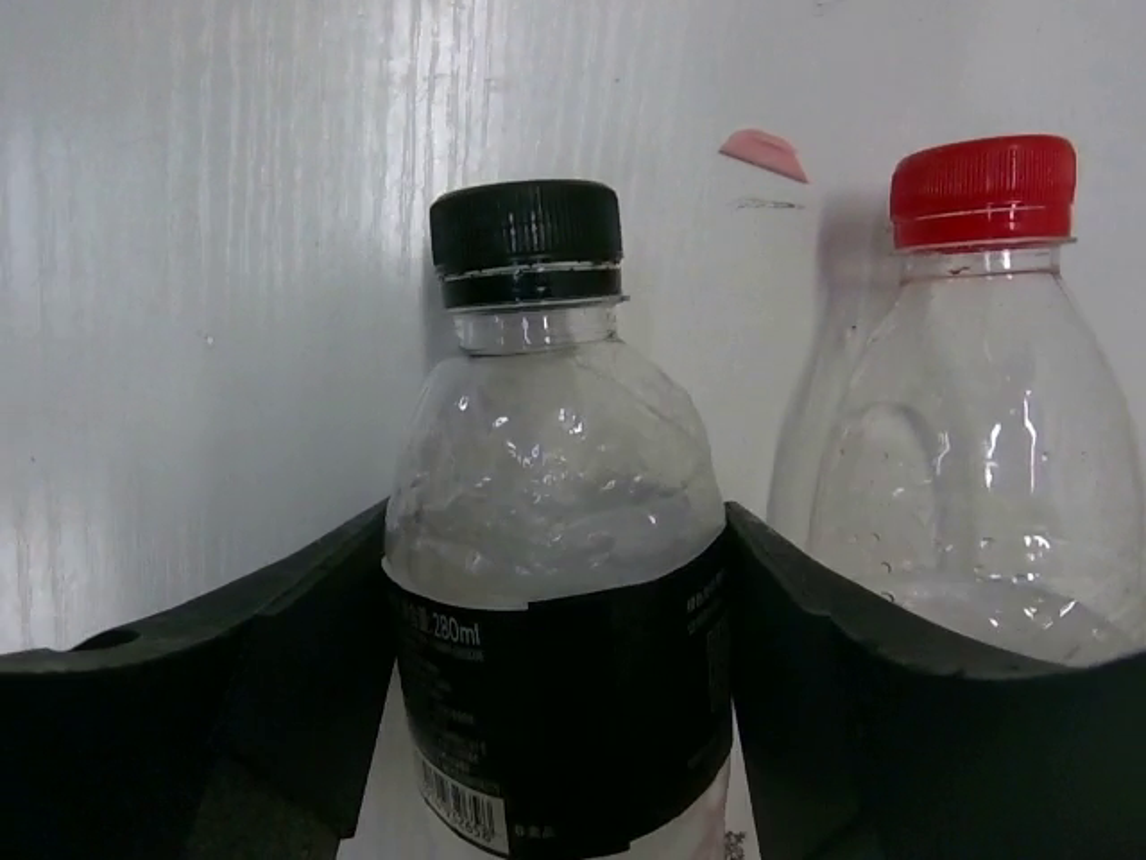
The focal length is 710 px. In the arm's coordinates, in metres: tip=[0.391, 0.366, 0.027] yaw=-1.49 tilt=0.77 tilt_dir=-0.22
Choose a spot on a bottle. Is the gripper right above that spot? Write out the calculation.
Bottle: pixel (555, 518)
Going straight down, the gripper lands at: (561, 515)
Offset right in the picture: about -0.011 m
Offset up in the picture: about 0.012 m
Picture right, in the arm's axes = (cos(yaw), sin(yaw)) = (cos(-1.49), sin(-1.49)) = (0.081, -0.997)
Picture up, in the arm's axes = (-sin(yaw), cos(yaw)) = (0.997, 0.081)
Move = offset right * picture right + offset up * picture up = -0.011 * (0.081, -0.997) + 0.012 * (0.997, 0.081) = (0.011, 0.012) m
New position = tip + move = (0.391, 0.366) + (0.011, 0.012) = (0.402, 0.378) m
Distance to move = sqrt(0.011^2 + 0.012^2) = 0.016 m
Lined up (within 0.02 m)? 0.016 < 0.02, so yes
